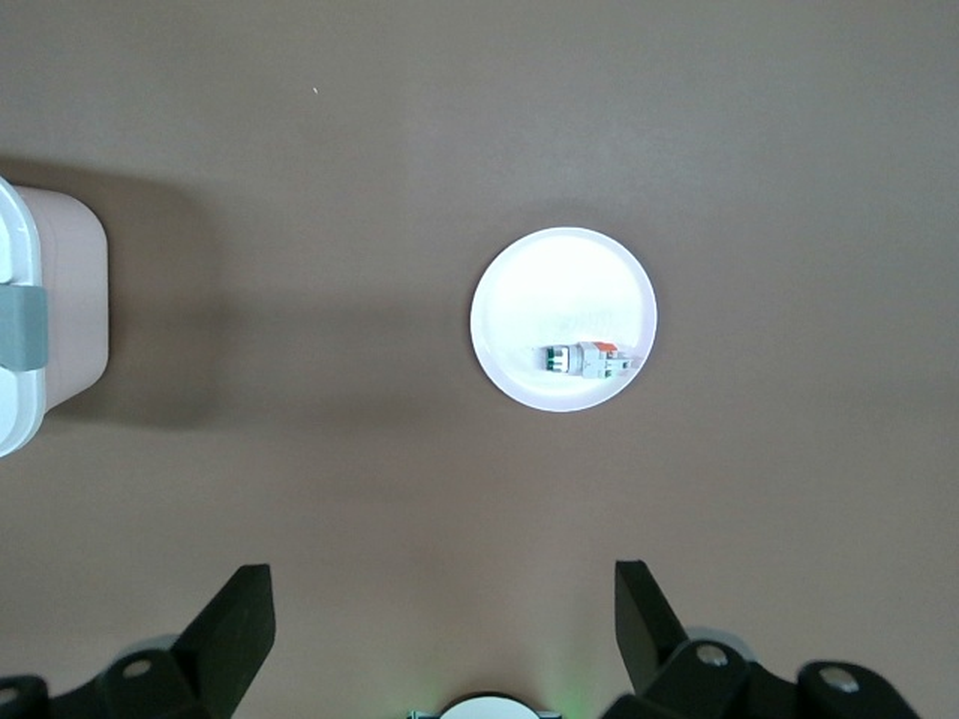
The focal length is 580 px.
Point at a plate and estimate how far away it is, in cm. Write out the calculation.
Pixel: (564, 285)
Edge pixels: (471, 319), (657, 319)
Apparent size = 657 - 471 = 186 px
Real size ≈ 18.5 cm
Distance = focal length · real size / apparent size = 580 · 18.5 / 186 = 57.7 cm
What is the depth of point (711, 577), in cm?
66.0
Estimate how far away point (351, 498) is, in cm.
63.0
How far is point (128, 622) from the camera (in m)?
0.662
